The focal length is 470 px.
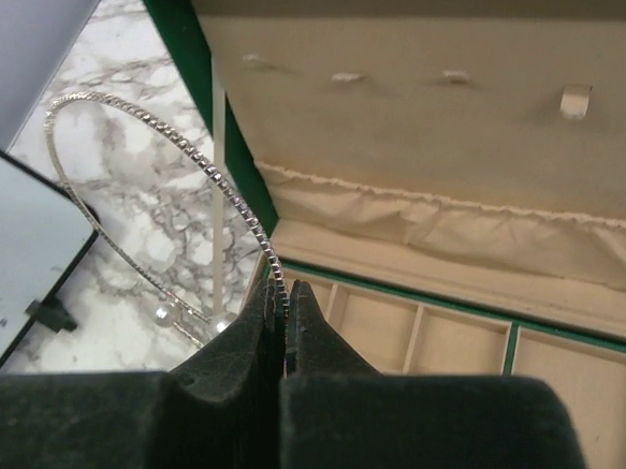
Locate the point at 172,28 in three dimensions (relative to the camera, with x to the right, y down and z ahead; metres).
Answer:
(-0.057, -0.083, 0.186)

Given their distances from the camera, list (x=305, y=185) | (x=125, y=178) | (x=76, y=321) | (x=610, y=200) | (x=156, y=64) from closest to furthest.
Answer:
(x=610, y=200)
(x=305, y=185)
(x=76, y=321)
(x=125, y=178)
(x=156, y=64)

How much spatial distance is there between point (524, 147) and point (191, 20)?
0.146 metres

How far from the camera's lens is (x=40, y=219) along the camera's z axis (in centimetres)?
36.9

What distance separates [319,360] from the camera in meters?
0.083

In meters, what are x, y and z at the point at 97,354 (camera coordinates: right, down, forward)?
(-0.177, 0.099, 0.378)

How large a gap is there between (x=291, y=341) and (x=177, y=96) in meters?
0.417

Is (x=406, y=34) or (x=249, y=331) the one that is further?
(x=406, y=34)

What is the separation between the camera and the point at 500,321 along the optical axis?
9.58 inches

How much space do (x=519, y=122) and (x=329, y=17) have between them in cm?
8.3

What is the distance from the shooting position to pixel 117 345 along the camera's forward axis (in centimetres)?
37.5

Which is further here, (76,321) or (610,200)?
(76,321)

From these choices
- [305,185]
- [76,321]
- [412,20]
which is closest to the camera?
[412,20]

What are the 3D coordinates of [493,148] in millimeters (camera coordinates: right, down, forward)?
(75, -36, 195)

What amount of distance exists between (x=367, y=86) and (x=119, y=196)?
0.315 meters

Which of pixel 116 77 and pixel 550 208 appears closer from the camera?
pixel 550 208

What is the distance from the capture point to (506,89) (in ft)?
0.559

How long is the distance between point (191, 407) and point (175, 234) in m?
0.373

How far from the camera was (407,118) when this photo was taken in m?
0.199

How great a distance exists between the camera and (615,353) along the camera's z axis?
0.227 metres

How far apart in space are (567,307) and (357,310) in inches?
4.46

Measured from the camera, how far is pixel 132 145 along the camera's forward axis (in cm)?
45.0

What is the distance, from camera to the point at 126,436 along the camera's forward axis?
0.101 feet
